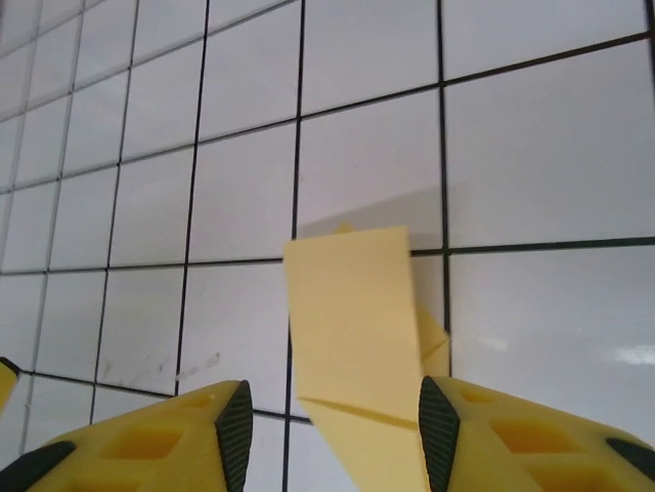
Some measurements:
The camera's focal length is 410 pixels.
Aligning the TCP with the yellow paper at (353, 319) requires a shift to the right.
The forward distance from the fingertips along the gripper's axis to the yellow paper at (353, 319) is 12.3 centimeters.
